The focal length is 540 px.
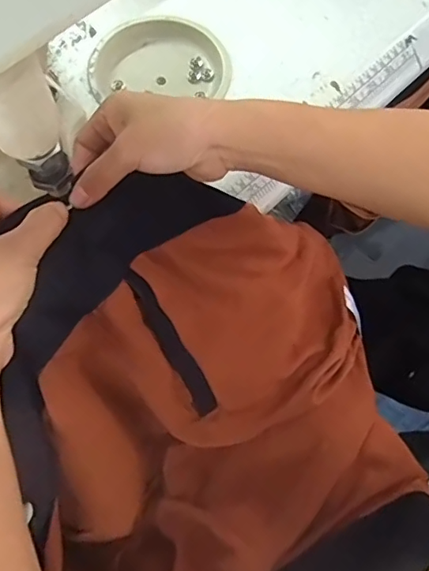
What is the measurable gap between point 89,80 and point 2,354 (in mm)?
256

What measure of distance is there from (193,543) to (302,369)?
0.523 feet

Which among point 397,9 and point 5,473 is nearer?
point 5,473

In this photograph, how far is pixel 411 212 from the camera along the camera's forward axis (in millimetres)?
339

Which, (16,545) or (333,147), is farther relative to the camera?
(333,147)

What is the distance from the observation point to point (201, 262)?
39.7 cm

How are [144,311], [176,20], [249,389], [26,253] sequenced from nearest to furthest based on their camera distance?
[26,253] → [144,311] → [249,389] → [176,20]

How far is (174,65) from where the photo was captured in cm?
47.1

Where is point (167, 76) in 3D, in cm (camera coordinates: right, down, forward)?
(-4.3, -19.1, 47.1)

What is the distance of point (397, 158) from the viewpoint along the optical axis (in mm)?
311

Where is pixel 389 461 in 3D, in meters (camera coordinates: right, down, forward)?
(0.149, 0.147, 0.486)

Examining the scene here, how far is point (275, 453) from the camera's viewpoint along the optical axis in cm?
48.9

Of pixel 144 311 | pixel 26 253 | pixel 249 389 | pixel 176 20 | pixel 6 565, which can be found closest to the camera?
pixel 6 565

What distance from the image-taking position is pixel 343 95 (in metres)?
0.453

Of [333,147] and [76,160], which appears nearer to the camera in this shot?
[333,147]

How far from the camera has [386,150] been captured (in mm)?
309

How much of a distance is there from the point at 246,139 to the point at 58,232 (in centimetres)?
13.1

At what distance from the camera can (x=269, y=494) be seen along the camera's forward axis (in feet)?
1.566

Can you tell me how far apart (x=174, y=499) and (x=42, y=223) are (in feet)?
0.868

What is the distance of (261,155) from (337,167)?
0.047 m

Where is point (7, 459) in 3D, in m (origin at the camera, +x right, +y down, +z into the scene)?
(-0.106, 0.088, 0.294)

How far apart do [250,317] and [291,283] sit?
0.229 ft

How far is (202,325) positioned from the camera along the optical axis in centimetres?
39.8
